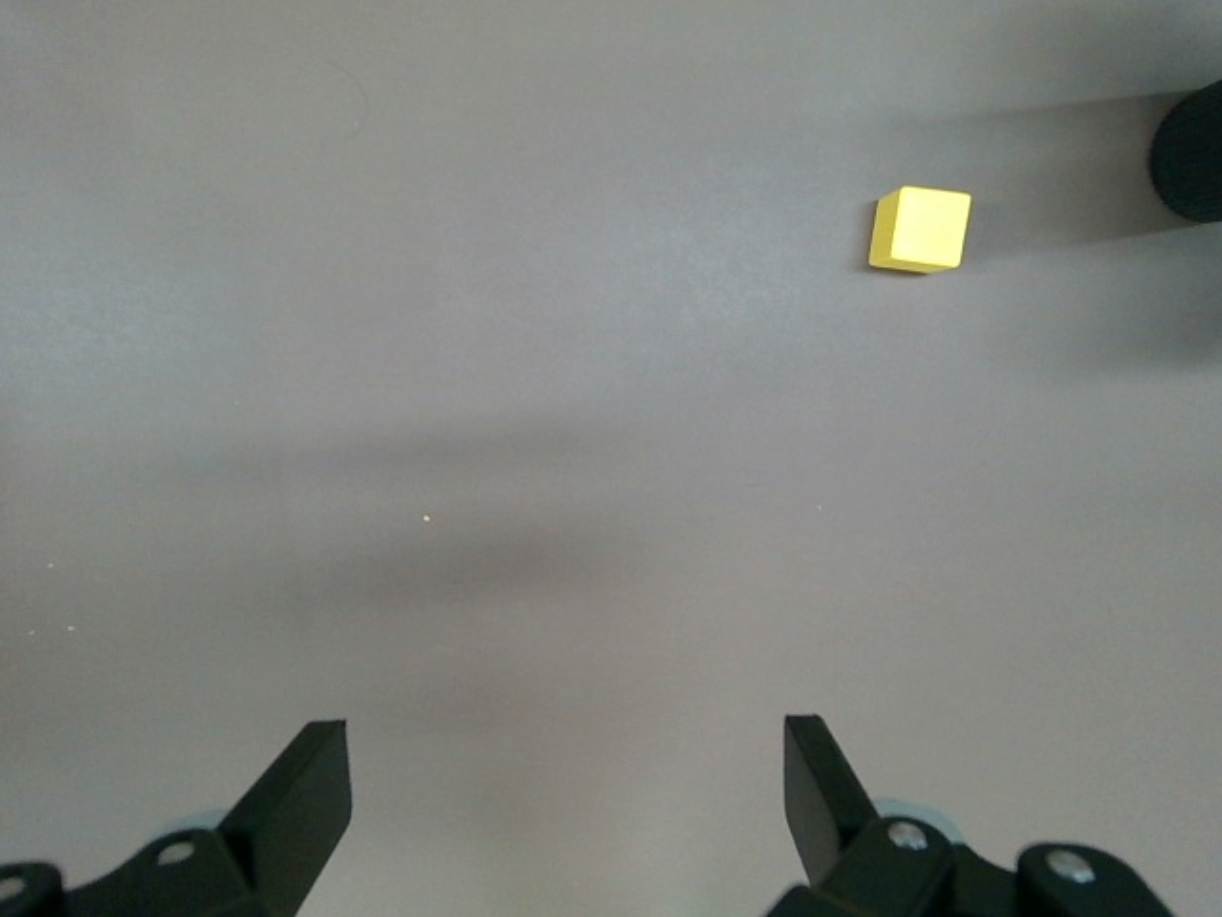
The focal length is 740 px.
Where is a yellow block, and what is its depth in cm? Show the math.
Pixel: (919, 220)
Endpoints: (875, 224), (964, 235)
Apparent span = √((964 − 875)² + (235 − 224)²) = 90 px
Real span ≈ 6.1 cm
Distance = focal length × real span ÷ apparent span = 740 × 6.1 ÷ 90 = 50.2 cm
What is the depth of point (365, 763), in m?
0.620
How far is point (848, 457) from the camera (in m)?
0.578
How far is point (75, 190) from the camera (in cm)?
55.0
